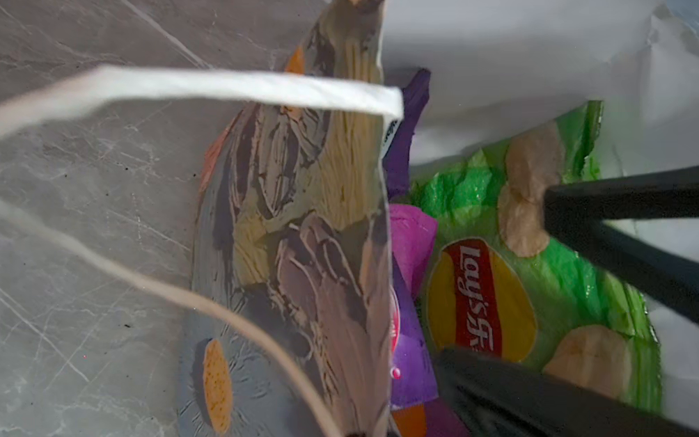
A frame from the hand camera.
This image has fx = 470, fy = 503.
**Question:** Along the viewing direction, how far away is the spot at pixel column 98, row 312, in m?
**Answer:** 0.339 metres

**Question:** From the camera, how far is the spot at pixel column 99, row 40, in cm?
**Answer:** 37.6 centimetres

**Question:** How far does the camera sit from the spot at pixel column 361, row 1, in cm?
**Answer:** 9.8 centimetres

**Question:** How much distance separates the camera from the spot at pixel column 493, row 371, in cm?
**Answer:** 9.4 centimetres

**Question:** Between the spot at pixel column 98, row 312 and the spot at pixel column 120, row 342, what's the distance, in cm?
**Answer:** 2.4 centimetres

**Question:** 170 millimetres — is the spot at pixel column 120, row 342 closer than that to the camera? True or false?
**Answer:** false

